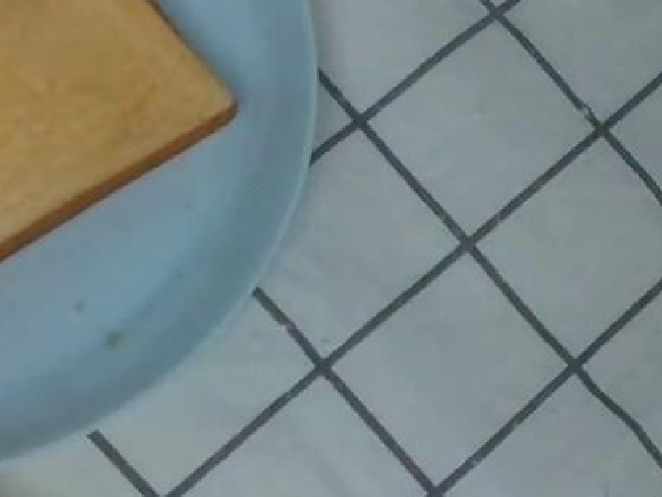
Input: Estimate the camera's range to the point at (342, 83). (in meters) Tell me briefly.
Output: The z-distance from the camera to the point at (342, 83) is 0.363m.
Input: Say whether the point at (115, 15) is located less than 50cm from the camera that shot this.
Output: yep
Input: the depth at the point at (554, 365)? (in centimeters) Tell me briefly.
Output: The range from the camera to the point at (554, 365) is 35.6cm.
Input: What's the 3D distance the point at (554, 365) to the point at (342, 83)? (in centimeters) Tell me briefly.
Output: From the point at (554, 365) to the point at (342, 83) it is 8.7cm.
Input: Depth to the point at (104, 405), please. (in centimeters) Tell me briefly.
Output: The camera is separated from the point at (104, 405) by 32.0cm.
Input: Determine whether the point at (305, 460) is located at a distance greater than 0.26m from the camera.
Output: yep
